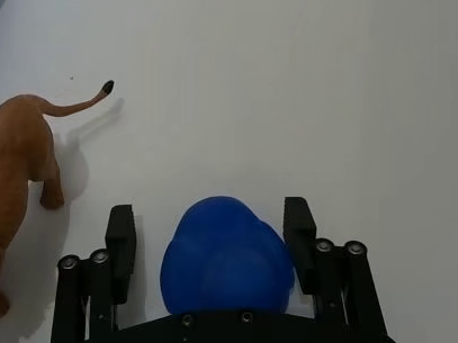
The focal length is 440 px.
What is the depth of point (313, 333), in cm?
10.7
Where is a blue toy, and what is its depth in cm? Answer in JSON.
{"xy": [227, 261], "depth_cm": 15.0}
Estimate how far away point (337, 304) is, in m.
0.131
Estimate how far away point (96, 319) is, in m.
0.125
